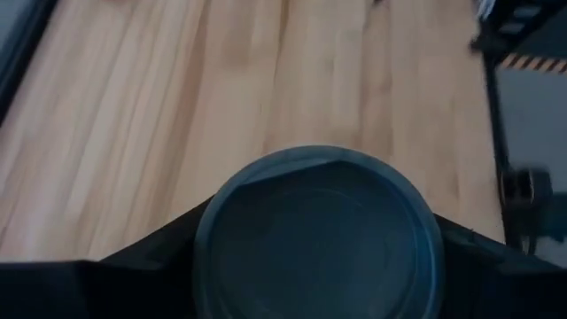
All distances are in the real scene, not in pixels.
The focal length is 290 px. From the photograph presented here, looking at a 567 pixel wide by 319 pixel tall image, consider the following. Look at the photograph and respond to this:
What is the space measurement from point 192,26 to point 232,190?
0.485 meters

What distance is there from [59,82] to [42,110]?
0.050 metres

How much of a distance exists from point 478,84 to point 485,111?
0.156ft

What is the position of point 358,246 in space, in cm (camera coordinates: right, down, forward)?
(2.1, 2.5, 8.4)

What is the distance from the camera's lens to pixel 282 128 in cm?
42.5

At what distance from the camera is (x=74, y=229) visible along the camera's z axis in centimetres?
37.5

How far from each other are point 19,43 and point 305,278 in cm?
60.3

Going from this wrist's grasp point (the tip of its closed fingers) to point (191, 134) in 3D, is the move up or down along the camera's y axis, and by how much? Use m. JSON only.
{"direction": "up", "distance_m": 0.060}

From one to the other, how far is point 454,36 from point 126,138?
1.825 feet

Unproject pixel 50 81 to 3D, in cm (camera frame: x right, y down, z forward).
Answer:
(-36.7, -12.6, 44.4)

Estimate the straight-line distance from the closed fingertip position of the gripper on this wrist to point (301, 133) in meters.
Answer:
0.320

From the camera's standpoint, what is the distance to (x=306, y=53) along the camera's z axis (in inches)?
18.40

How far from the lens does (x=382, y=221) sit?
0.085 meters

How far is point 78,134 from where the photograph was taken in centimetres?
41.7

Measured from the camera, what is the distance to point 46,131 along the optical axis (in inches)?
16.42

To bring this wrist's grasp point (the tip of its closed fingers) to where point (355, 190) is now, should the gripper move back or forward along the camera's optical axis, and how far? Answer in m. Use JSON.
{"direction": "back", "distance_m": 0.027}

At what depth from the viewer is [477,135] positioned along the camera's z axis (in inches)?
16.90

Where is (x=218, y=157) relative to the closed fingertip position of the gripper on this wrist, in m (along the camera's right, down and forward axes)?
(-0.106, -0.026, 0.300)

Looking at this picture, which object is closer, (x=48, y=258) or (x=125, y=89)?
(x=48, y=258)

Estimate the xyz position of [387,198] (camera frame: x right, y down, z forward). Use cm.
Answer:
(3.0, 1.1, 8.4)

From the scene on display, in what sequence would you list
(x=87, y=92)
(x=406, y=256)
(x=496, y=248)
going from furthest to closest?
(x=87, y=92) > (x=406, y=256) > (x=496, y=248)

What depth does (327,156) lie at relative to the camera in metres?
0.081

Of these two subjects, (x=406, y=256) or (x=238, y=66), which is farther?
(x=238, y=66)

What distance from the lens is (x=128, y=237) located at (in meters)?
0.373

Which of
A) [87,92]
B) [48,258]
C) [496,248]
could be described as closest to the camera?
[496,248]

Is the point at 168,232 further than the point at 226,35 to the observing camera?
No

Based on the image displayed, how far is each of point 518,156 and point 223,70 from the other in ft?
1.561
